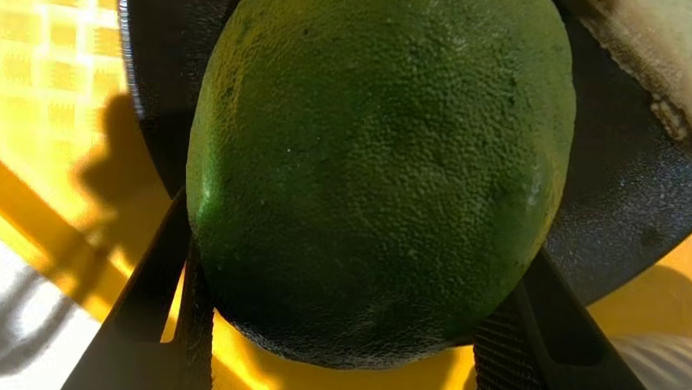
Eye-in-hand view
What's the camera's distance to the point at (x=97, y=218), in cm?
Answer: It's roughly 13.8 cm from the lens.
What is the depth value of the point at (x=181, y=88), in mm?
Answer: About 112 mm from the camera.
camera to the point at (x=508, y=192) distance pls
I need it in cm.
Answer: Depth: 7.5 cm.
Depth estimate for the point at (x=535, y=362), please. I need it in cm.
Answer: Depth: 7.9 cm.
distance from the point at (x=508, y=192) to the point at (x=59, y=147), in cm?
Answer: Roughly 10.9 cm.
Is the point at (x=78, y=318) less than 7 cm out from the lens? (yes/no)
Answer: no
